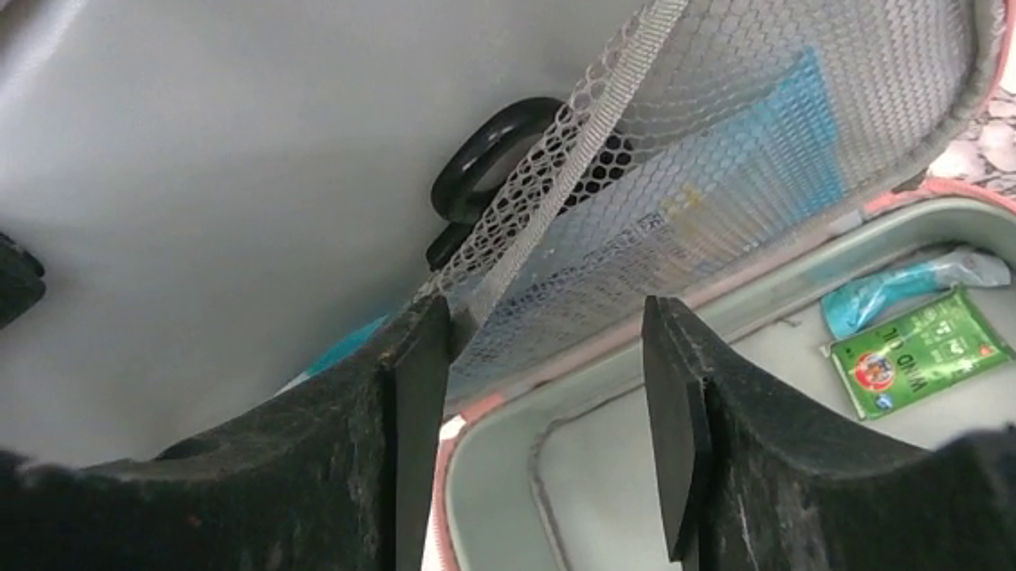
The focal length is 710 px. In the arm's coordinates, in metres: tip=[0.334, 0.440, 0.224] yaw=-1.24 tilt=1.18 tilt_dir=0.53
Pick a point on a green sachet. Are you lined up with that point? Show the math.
Green sachet: pixel (919, 353)
Where the gripper would land, going straight down: (547, 309)
Offset right in the picture: about 0.072 m
Offset up in the picture: about -0.002 m
Picture right, in the arm's axes = (cos(yaw), sin(yaw)) = (cos(-1.24), sin(-1.24)) = (0.325, -0.946)
Picture up, in the arm's axes = (-sin(yaw), cos(yaw)) = (0.946, 0.325)
Move = offset right * picture right + offset up * picture up = 0.072 * (0.325, -0.946) + (-0.002) * (0.946, 0.325) = (0.022, -0.069) m
New position = tip + move = (0.334, 0.440) + (0.022, -0.069) = (0.356, 0.371) m
Distance to move = sqrt(0.022^2 + (-0.069)^2) = 0.072 m
Lined up (within 0.02 m)? 0.072 >= 0.02, so no
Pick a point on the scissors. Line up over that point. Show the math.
Scissors: pixel (494, 148)
Where the gripper would land, going straight down: (547, 309)
Offset right in the picture: about 0.007 m (measured parallel to the ground, though from here the point appears left of the landing spot)
Offset up in the picture: about 0.023 m
Picture right, in the arm's axes = (cos(yaw), sin(yaw)) = (cos(-1.24), sin(-1.24)) = (0.325, -0.946)
Picture up, in the arm's axes = (-sin(yaw), cos(yaw)) = (0.946, 0.325)
Move = offset right * picture right + offset up * picture up = 0.007 * (0.325, -0.946) + 0.023 * (0.946, 0.325) = (0.024, 0.001) m
New position = tip + move = (0.334, 0.440) + (0.024, 0.001) = (0.358, 0.441) m
Distance to move = sqrt(0.024^2 + 0.001^2) = 0.024 m
Lined up already (within 0.02 m)? 0.024 >= 0.02, so no
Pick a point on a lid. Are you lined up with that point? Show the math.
Lid: pixel (262, 35)
Where the gripper would land, going straight down: (547, 309)
Offset right in the picture: about -0.005 m
Offset up in the picture: about 0.028 m
Picture right, in the arm's axes = (cos(yaw), sin(yaw)) = (cos(-1.24), sin(-1.24)) = (0.325, -0.946)
Picture up, in the arm's axes = (-sin(yaw), cos(yaw)) = (0.946, 0.325)
Move = offset right * picture right + offset up * picture up = -0.005 * (0.325, -0.946) + 0.028 * (0.946, 0.325) = (0.025, 0.014) m
New position = tip + move = (0.334, 0.440) + (0.025, 0.014) = (0.359, 0.454) m
Distance to move = sqrt(0.025^2 + 0.014^2) = 0.029 m
Lined up (within 0.02 m)? 0.029 >= 0.02, so no
